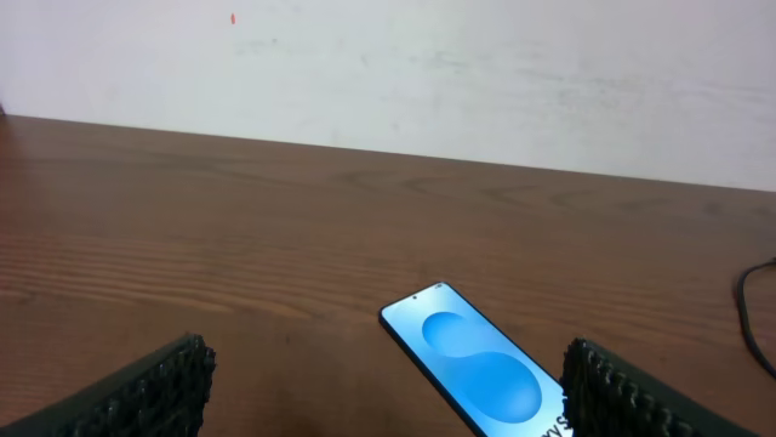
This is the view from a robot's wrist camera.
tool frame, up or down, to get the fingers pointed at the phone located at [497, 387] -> Down.
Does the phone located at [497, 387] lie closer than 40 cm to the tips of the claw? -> Yep.
